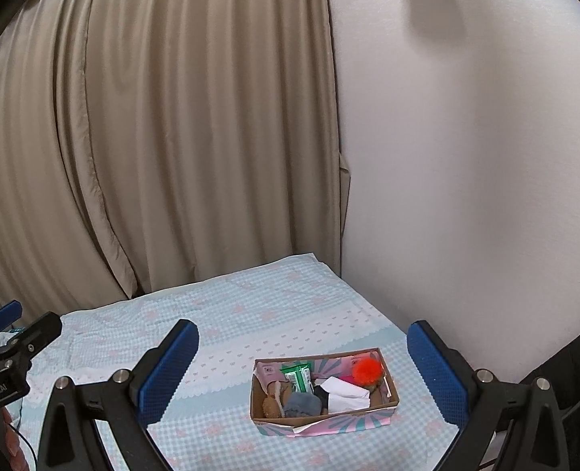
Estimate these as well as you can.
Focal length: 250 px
Input: Point to the wall, then give the depth in millimeters.
Output: [482, 202], 481 mm
Input: Tell me the distance from the viewpoint to pixel [111, 331]. Report lengths in millimeters. Use a full sentence.
Output: From the viewpoint of this photo, pixel [111, 331] is 734 mm away.
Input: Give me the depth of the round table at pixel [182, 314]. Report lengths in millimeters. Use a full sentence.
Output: I don't see any round table in this image.
Input: Let me know the depth of pixel [511, 253]. Report lengths in millimeters. Use a full sentence.
Output: The depth at pixel [511, 253] is 417 mm.
Input: How far into the scene is the bedspread at pixel [229, 323], counting from the camera? Report lengths in millimeters. Use a full sentence.
Output: The camera is separated from the bedspread at pixel [229, 323] by 799 mm.
